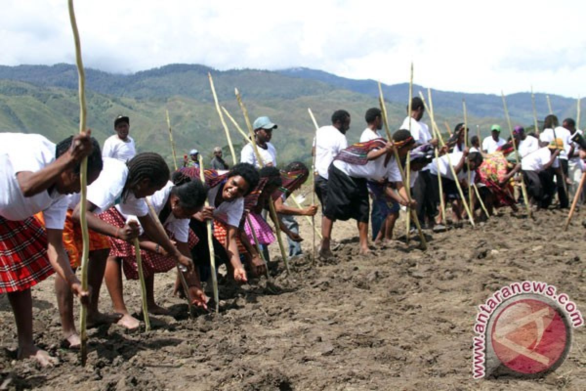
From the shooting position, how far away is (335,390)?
9.45 ft

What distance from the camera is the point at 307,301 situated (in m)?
4.76

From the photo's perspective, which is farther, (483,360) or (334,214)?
(334,214)

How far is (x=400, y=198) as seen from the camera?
6664 millimetres

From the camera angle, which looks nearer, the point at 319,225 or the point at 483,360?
the point at 483,360

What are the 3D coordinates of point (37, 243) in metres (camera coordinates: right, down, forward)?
(-1.40, 0.26, 3.26)

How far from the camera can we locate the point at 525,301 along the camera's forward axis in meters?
3.57

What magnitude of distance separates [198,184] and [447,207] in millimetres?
8318

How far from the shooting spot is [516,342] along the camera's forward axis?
325cm

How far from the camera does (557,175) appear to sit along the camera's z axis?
10039mm

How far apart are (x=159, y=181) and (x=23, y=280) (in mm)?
947

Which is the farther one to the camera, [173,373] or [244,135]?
[244,135]

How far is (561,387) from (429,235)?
16.4 ft

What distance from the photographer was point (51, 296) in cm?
610

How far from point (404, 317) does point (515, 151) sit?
5985 millimetres

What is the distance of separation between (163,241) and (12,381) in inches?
51.7

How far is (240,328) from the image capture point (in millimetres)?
4008

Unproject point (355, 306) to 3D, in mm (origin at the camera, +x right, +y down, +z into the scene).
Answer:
(475, 842, 4488)

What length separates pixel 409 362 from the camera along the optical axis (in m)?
3.26

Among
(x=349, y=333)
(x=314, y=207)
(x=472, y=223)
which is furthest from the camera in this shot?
(x=472, y=223)

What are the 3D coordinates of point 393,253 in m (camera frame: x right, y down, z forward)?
(1.11, 0.64, 6.51)

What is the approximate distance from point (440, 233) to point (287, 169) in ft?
9.06

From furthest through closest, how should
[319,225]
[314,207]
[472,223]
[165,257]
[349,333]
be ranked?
[319,225]
[472,223]
[314,207]
[165,257]
[349,333]
